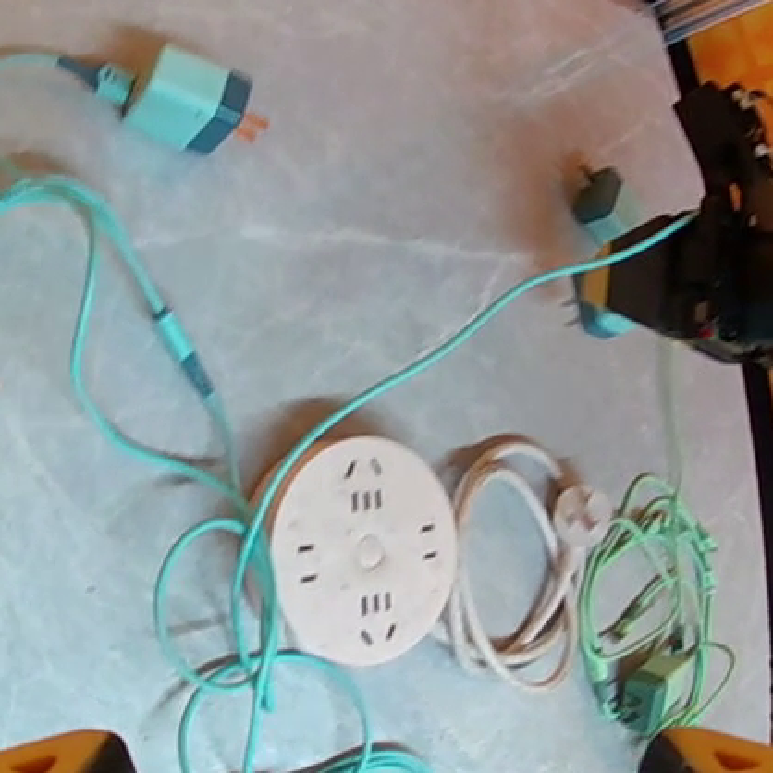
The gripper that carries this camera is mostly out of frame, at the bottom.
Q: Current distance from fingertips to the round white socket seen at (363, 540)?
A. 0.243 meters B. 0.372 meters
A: A. 0.243 meters
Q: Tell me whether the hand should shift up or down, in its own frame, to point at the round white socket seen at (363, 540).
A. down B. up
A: A. down
